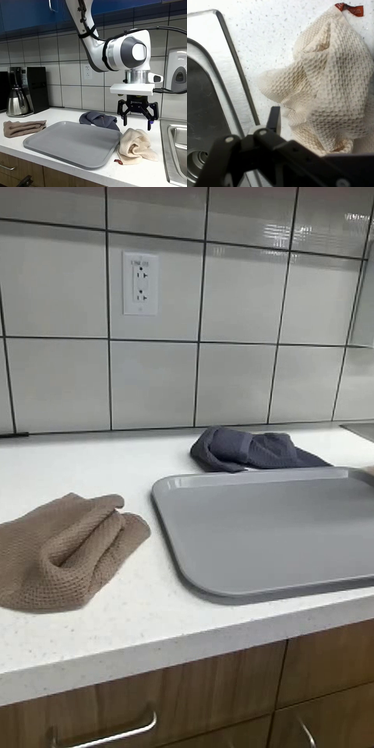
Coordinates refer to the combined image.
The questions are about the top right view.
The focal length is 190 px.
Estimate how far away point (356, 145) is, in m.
0.26
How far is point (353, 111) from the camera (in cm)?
18.5
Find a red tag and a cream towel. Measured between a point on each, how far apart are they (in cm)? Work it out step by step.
Red tag: at (355, 11), depth ≈ 23.1 cm
Cream towel: at (343, 85), depth ≈ 18.4 cm
Gap in the image plane ≈ 9.6 cm
Depth gap = 23.1 − 18.4 = 4.7 cm
Total distance = √(gap in the image plane² + depth gap²) = √(9.6² + 4.7²) = 10.7 cm
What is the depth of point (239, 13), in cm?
24.0
